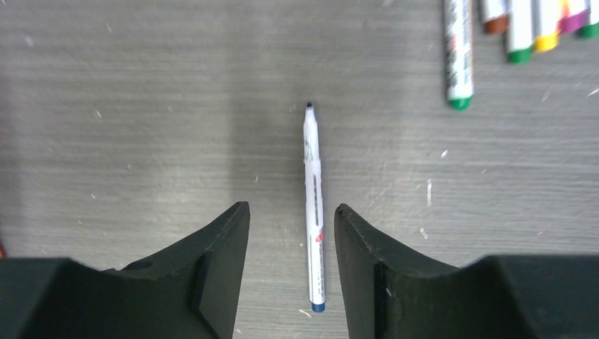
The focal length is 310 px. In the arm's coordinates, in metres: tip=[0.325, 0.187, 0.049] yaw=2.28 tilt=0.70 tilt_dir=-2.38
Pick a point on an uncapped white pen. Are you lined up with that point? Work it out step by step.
Uncapped white pen: at (315, 212)
Where the gripper would land if lowered straight down: (293, 191)
Offset right in the picture ≈ 0.013 m
Offset up in the picture ≈ -0.012 m
Picture right, in the arm's axes = (cos(yaw), sin(yaw)) = (cos(2.28), sin(2.28)) = (-0.651, 0.759)
Picture up, in the arm's axes = (-sin(yaw), cos(yaw)) = (-0.759, -0.651)
Move = offset right × picture right + offset up × picture up = 0.013 × (-0.651, 0.759) + (-0.012) × (-0.759, -0.651) = (0.001, 0.018) m
New position = tip + move = (0.325, 0.187) + (0.001, 0.018) = (0.326, 0.205) m
Distance to move = √(0.001² + 0.018²) = 0.018 m
Lined up (within 0.02 m)? 0.018 < 0.02, so yes
